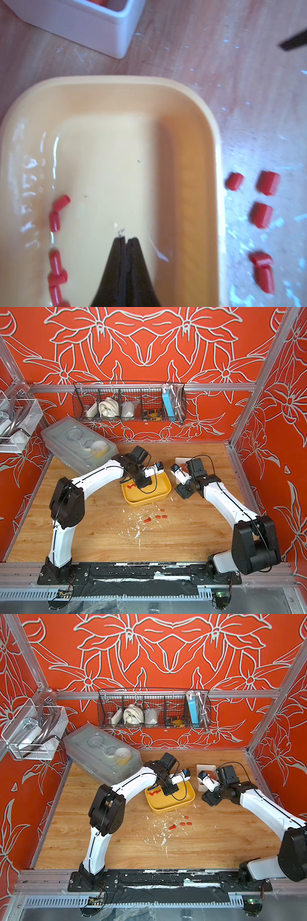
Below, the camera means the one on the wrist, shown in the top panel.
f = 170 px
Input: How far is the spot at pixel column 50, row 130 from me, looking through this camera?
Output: That's 0.168 metres.
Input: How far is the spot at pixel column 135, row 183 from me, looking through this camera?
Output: That's 0.184 metres.
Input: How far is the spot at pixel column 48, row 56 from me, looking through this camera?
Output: That's 0.176 metres.
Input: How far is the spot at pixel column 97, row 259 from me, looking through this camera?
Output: That's 0.175 metres.
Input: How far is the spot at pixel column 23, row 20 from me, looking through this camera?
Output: That's 0.172 metres.
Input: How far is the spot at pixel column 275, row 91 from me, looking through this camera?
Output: That's 0.216 metres.
